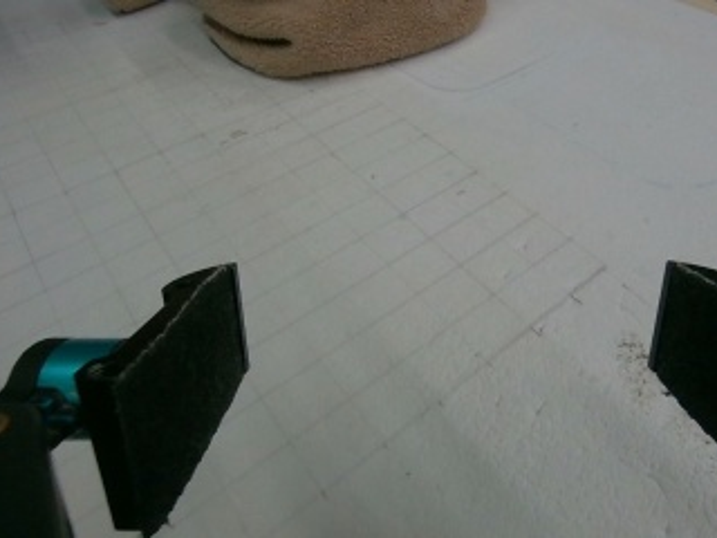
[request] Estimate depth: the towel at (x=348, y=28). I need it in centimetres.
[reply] 29.3
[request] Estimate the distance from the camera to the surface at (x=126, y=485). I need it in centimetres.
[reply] 6.6
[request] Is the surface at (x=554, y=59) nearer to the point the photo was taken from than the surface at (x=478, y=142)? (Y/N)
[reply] N.
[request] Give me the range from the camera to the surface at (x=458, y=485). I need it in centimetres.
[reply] 14.7
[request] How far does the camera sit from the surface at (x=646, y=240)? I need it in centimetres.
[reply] 20.5
